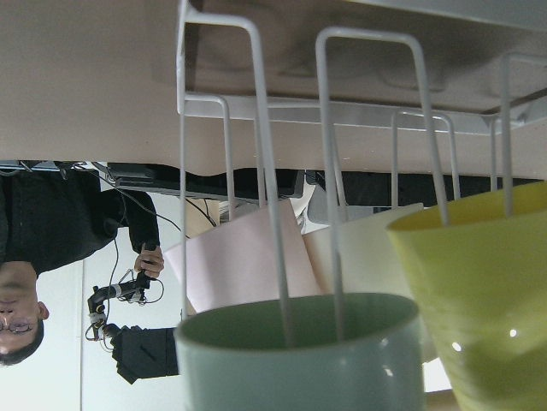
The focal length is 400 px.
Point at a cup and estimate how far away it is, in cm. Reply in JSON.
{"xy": [238, 366], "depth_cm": 10.4}
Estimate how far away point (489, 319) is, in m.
0.13
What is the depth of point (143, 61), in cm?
20.7
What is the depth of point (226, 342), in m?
0.16
